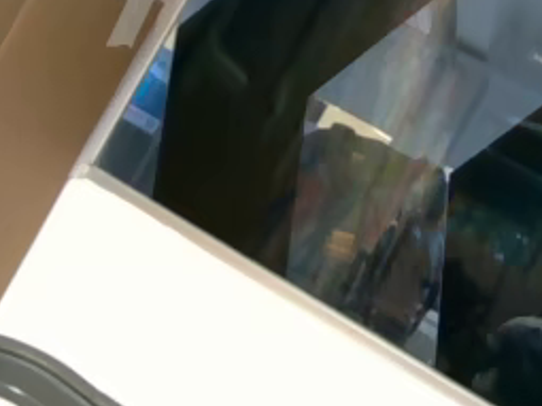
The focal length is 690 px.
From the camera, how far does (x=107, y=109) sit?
857 millimetres

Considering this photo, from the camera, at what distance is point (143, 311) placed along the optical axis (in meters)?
0.87

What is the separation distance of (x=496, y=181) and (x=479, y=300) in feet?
0.46

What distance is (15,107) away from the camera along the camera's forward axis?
2.348 feet

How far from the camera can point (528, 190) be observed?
30.95 inches

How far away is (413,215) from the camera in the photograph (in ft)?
2.68

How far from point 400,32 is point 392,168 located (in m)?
0.17

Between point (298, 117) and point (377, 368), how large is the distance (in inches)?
12.44

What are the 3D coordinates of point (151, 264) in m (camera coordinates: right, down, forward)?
(-0.146, 0.076, 0.882)

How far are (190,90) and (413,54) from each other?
287 millimetres

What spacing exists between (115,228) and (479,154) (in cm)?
46.0

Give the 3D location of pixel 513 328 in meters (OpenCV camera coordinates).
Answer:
(0.278, 0.144, 0.778)

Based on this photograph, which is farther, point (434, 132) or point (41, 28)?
point (434, 132)

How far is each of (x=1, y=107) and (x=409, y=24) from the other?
0.47 meters

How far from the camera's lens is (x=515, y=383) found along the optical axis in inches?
30.36

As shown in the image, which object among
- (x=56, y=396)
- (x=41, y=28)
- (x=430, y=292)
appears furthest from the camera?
(x=430, y=292)

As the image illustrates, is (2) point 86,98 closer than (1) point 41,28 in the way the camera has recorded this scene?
No

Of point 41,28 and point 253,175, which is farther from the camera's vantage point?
point 253,175

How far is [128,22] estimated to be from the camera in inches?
31.46

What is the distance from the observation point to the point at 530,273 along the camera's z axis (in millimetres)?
778

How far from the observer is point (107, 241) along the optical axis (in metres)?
0.89

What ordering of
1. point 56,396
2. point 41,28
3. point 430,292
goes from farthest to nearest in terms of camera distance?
1. point 430,292
2. point 41,28
3. point 56,396

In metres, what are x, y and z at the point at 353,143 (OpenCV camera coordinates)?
(0.103, -0.073, 0.840)
